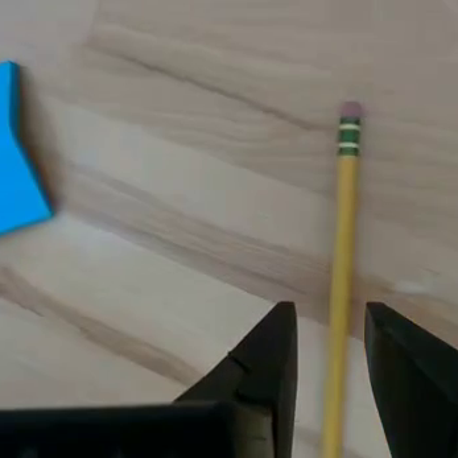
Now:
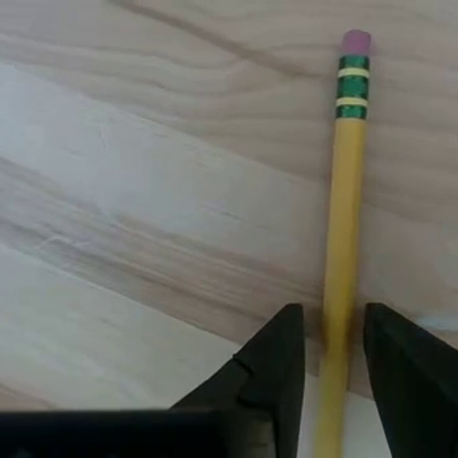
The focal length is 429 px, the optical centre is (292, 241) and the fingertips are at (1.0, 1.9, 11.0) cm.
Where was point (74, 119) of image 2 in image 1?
[168, 159]
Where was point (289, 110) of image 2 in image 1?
[307, 150]
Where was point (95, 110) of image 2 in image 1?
[181, 151]
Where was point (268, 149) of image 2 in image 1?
[294, 175]
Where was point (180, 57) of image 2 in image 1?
[237, 120]
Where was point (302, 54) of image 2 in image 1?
[316, 115]
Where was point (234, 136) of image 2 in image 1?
[271, 167]
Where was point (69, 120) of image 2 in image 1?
[165, 160]
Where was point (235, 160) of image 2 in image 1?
[273, 182]
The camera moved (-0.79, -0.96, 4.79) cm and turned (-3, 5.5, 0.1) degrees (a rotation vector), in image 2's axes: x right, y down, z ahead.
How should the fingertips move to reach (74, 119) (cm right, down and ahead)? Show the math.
In image 1: (168, 159)
Lens distortion: small
Without the rotation = (168, 159) rotated by (3, -5.5, -0.1) degrees = (120, 133)
Disparity in x = 120 - 74 = 46 px
Pixels from centre = 120 - 292 = -172 px
Depth = (focal length * move right - pixels from centre * move ahead) / disparity = (429 * (-0.79) - (-172) * 4.79) / 46 = (-338.91 - (-823.88)) / 46 = 484.97 / 46 = 10.5 cm
Right of the camera = (x - centre x) * depth / focal length = (74 - 292) * 10.5 / 429 = -5.3 cm
Down from the camera = (y - centre y) * depth / focal length = (119 - 241) * 10.5 / 429 = -3.0 cm
Offset = (right, down, depth) - fingertips = (-5.3, -3.0, 10.5) - (1.0, 1.9, 11.0) = (-6.3, -4.9, -0.5) cm
Would the fingertips close on that exact spot? no
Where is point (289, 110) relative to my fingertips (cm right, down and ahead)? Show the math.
In image 1: (307, 150)
Lens distortion: small
Without the rotation = (307, 150) rotated by (3, -5.5, -0.1) degrees = (266, 126)
Disparity in x = 266 - 289 = -23 px
Pixels from centre = 266 - 292 = -26 px
Depth = (focal length * move right - pixels from centre * move ahead) / disparity = (429 * (-0.79) - (-26) * 4.79) / (-23) = (-338.91 - (-124.54)) / (-23) = -214.37 / (-23) = 9.3 cm
Right of the camera = (x - centre x) * depth / focal length = (289 - 292) * 9.3 / 429 = -0.1 cm
Down from the camera = (y - centre y) * depth / focal length = (110 - 241) * 9.3 / 429 = -2.8 cm
Offset = (right, down, depth) - fingertips = (-0.1, -2.8, 9.3) - (1.0, 1.9, 11.0) = (-1.1, -4.7, -1.7) cm
Would the fingertips close on that exact spot? no
